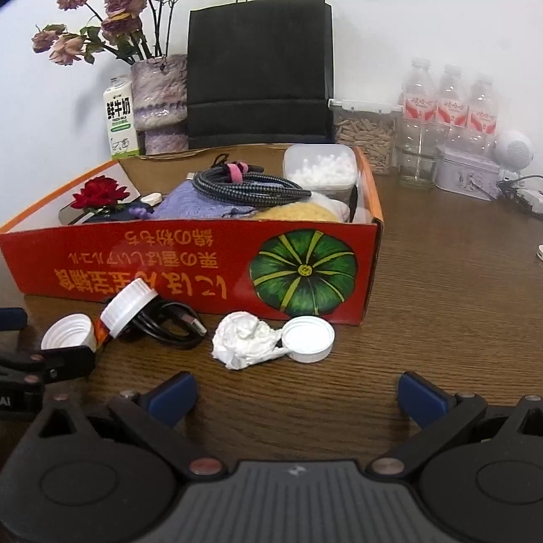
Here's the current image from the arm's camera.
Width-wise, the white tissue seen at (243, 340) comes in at 3.5 centimetres.
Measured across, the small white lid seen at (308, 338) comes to 2.9 centimetres.
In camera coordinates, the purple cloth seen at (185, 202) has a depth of 21.1 centimetres.
